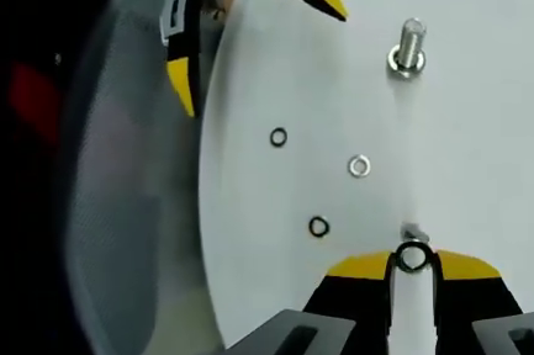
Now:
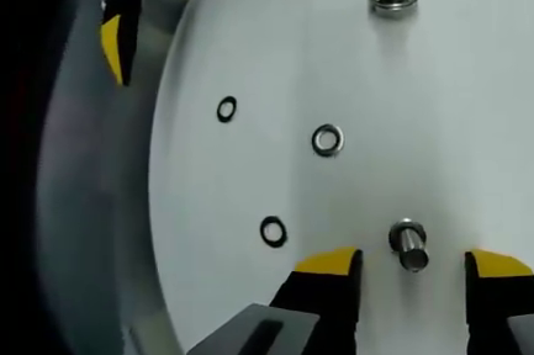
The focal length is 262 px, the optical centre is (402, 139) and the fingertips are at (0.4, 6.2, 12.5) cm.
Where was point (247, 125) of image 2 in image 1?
[295, 150]
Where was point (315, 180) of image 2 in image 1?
[349, 194]
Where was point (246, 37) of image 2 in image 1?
[287, 78]
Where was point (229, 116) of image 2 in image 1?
[281, 143]
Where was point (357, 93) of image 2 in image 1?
[378, 134]
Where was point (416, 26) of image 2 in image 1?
[421, 87]
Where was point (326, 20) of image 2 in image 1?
[354, 75]
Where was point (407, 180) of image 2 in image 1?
[413, 197]
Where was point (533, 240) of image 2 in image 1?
[507, 249]
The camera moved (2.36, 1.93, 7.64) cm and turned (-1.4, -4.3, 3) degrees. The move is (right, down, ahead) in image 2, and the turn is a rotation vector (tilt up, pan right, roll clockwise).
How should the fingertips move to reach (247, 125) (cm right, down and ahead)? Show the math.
Match in image 1: (295, 150)
Lens distortion: too large to triangulate
Depth by eye ≈ 14.8 cm
Right of the camera ≈ -10.0 cm
Down from the camera ≈ -0.9 cm
Offset = (right, down, depth) - fingertips = (-10.0, -0.9, 14.8) - (0.4, 6.2, 12.5) = (-10.4, -7.1, 2.3) cm
Is that point where the fingertips would close? no
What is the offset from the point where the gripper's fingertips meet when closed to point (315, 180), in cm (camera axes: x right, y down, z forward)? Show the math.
Match in image 1: (349, 194)
Lens distortion: small
Corrected for the turn = (349, 194) rotated by (1.4, 4.3, -3) degrees = (372, 189)
Shift in x = 372 - 315 = 57 px
Pixels from centre = 372 - 402 = -30 px
Depth = (focal length × move right - pixels from centre × move ahead) / shift = (262 × 2.36 - (-30) × 7.64) / 57 = (618.32 - (-229.2)) / 57 = 847.52 / 57 = 14.9 cm
Right of the camera ≈ -5.2 cm
Down from the camera ≈ 2.5 cm
Offset = (right, down, depth) - fingertips = (-5.2, 2.5, 14.9) - (0.4, 6.2, 12.5) = (-5.6, -3.7, 2.4) cm
Is that point where the fingertips would close? no
